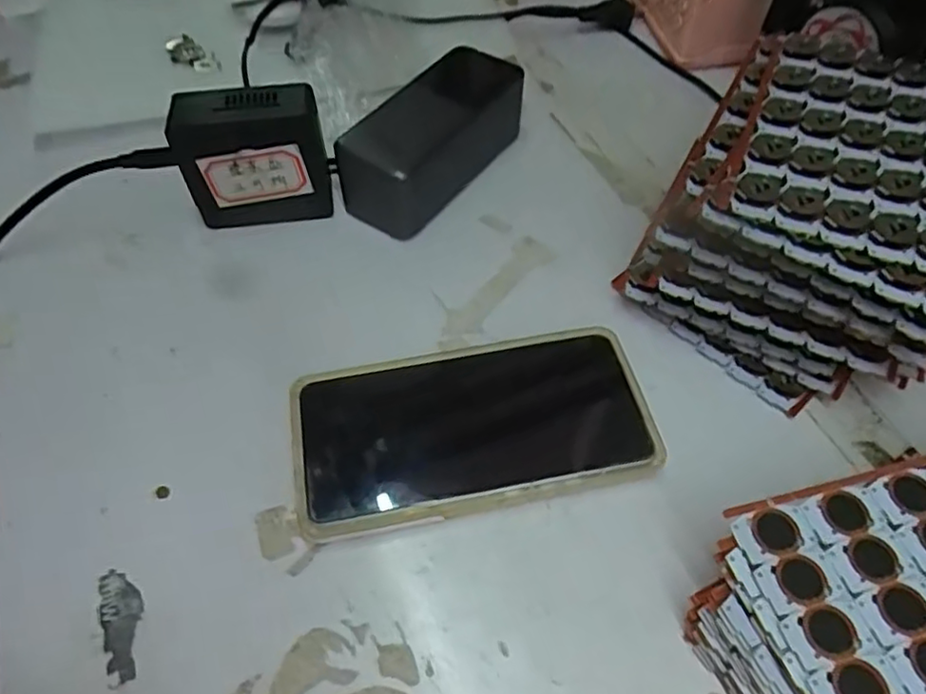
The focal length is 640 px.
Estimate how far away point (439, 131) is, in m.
0.369
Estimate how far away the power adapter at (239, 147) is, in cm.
36.9
